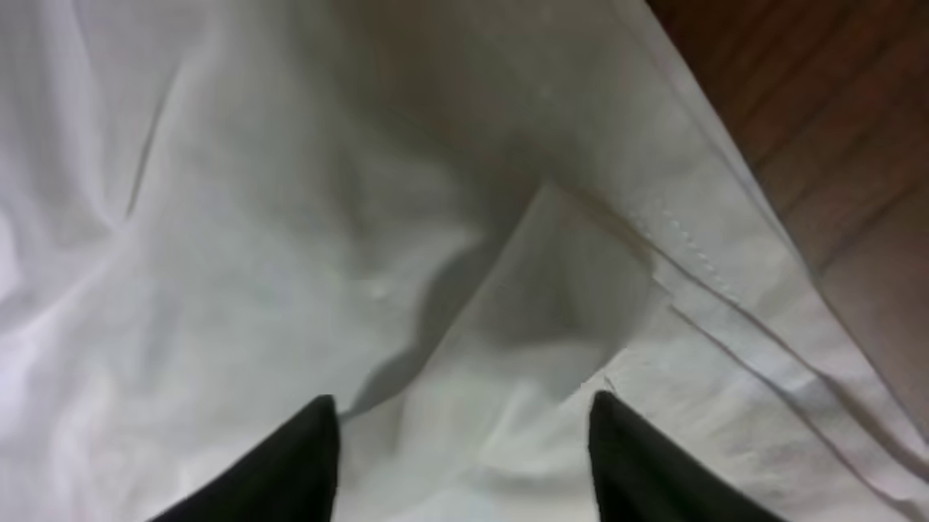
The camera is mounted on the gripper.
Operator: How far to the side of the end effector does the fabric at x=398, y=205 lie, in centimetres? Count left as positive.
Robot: 1.4
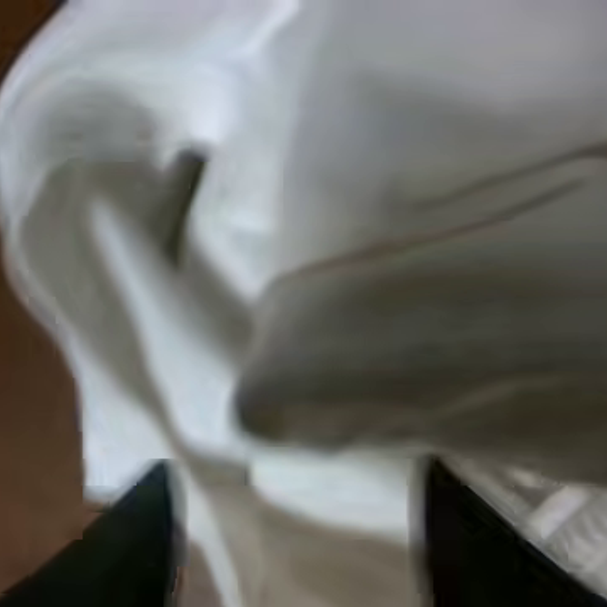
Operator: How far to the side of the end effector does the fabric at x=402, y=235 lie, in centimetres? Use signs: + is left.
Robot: -3.2
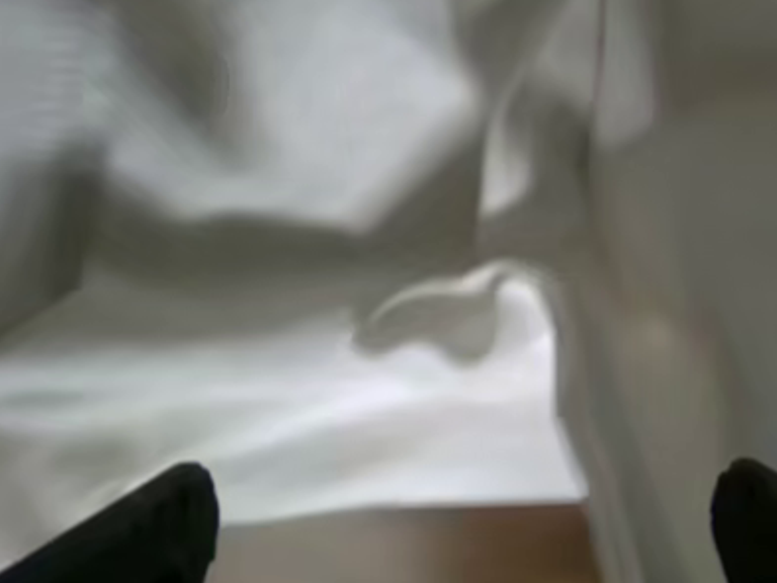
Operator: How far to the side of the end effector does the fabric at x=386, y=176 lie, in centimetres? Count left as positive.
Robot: 1.7
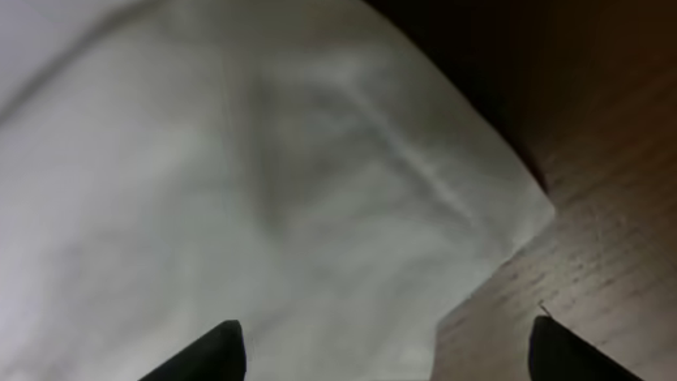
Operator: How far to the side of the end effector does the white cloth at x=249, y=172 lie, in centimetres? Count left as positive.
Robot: 4.0
